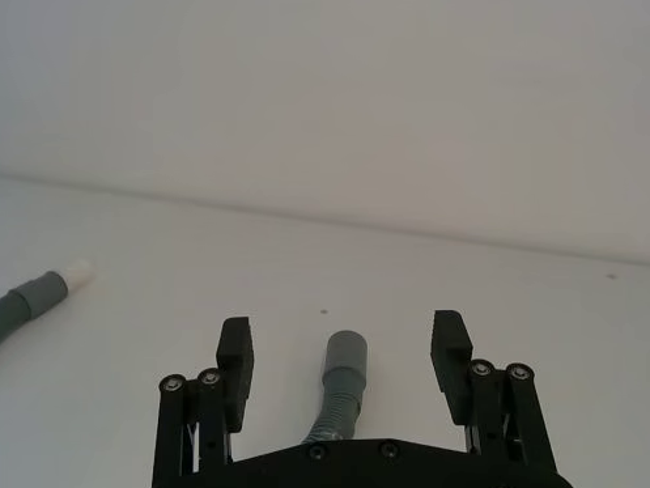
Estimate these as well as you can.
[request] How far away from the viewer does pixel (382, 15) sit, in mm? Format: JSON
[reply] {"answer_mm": 402}
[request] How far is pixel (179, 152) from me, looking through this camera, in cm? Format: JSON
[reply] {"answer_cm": 52.2}
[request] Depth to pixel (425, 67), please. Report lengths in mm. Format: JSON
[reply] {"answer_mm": 408}
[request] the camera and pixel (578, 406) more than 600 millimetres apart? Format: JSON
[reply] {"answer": false}
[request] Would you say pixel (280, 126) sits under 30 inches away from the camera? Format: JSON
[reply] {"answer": true}
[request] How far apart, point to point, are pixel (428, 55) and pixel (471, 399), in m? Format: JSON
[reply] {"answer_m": 0.324}
